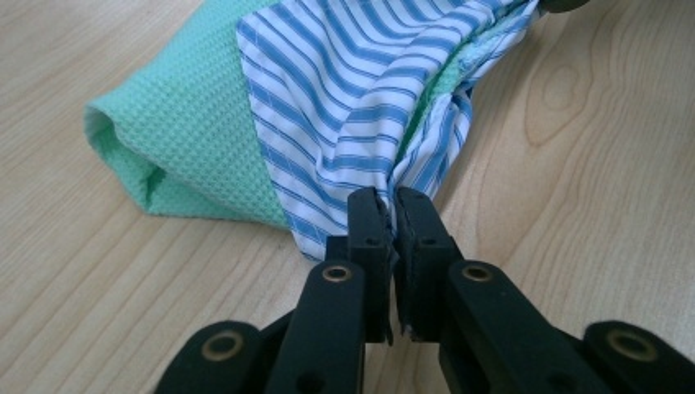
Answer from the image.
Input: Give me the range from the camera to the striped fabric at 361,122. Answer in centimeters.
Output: Roughly 11.6 cm.
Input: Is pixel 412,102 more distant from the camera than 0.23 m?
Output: No.
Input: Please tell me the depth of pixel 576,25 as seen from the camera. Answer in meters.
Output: Roughly 0.158 m.
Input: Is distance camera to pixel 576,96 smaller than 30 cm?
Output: Yes.
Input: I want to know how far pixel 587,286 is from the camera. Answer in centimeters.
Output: Roughly 11.3 cm.
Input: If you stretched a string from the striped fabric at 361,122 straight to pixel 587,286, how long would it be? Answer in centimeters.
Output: Roughly 8.9 cm.
